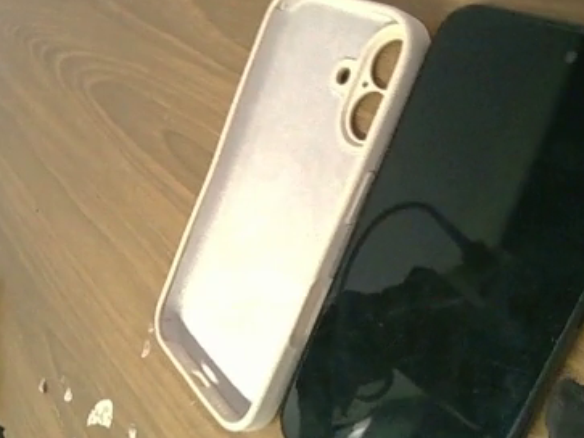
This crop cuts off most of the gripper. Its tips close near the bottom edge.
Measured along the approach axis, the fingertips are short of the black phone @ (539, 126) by 0.07 m.
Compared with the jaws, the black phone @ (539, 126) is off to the right.
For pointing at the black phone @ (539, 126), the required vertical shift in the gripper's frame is up.
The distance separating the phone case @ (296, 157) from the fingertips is 0.14 m.
